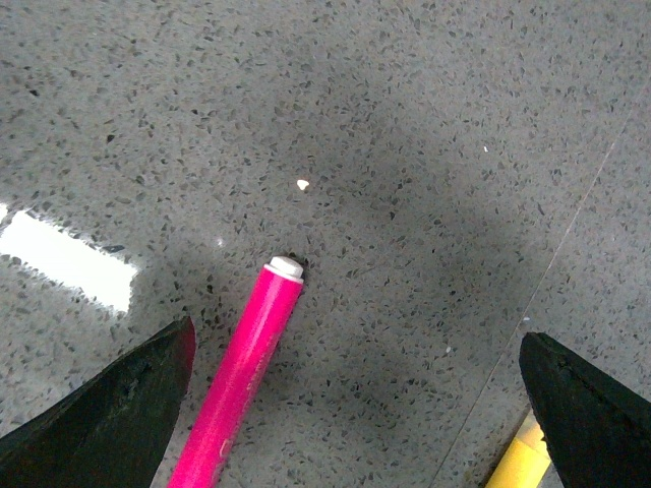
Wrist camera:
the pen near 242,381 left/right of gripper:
left
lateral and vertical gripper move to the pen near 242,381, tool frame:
left by 3.5 cm / down by 3.3 cm
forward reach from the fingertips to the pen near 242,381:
1.6 cm
